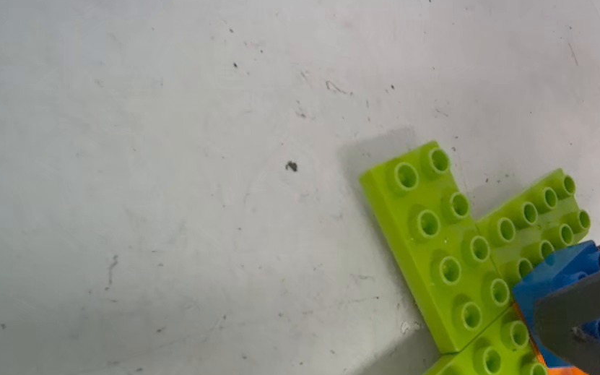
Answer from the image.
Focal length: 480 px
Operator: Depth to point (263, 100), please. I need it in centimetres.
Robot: roughly 16.6 cm
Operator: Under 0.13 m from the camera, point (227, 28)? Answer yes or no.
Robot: no
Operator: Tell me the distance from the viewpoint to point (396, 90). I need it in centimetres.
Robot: roughly 19.1 cm
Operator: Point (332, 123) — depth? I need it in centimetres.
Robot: roughly 17.4 cm
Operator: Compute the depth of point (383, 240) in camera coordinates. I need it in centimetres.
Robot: roughly 16.9 cm
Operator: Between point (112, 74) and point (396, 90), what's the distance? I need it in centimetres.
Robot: roughly 9.4 cm
